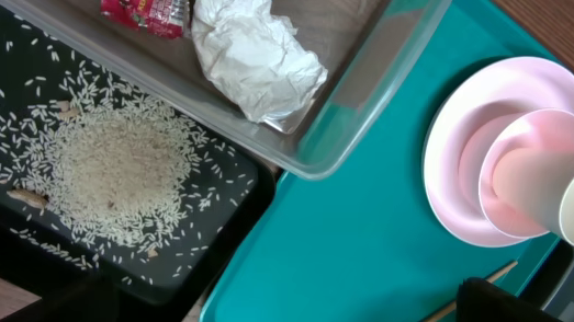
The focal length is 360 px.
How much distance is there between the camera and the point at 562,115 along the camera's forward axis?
312mm

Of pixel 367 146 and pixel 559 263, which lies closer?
pixel 367 146

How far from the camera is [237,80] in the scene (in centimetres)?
26.2

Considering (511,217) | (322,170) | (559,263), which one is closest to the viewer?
(322,170)

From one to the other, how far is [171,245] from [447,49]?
30.8 centimetres

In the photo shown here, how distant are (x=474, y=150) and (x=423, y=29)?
0.509 feet

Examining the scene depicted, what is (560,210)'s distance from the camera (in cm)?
27.0

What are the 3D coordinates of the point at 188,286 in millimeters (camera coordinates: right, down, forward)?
(-91, 115, 325)

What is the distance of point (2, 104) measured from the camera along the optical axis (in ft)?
0.896

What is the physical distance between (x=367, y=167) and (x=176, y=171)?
17.3 centimetres

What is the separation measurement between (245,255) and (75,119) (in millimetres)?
186

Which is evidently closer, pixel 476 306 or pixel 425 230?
pixel 476 306

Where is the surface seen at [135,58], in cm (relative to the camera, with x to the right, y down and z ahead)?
(-10.8, -7.3, 25.4)

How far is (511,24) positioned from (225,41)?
0.259 m

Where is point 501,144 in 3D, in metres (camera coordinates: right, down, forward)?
(0.206, -0.016, 0.339)

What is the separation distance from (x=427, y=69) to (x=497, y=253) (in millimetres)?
219

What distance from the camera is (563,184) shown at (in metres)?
0.269

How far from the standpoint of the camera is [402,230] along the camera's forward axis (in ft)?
1.172

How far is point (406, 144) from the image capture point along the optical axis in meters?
0.337

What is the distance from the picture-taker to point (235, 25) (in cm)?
24.5

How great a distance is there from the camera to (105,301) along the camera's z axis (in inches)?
3.50

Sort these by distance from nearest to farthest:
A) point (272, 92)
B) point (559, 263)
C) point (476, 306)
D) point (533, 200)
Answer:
point (476, 306)
point (272, 92)
point (533, 200)
point (559, 263)
